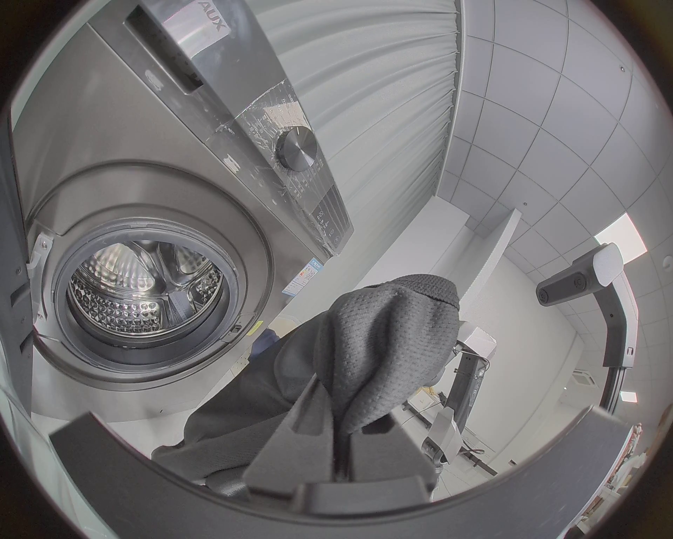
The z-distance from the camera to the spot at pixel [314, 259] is 41 cm.
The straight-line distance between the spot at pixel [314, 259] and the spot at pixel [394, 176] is 141 cm.
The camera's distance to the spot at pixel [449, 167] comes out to 209 cm.
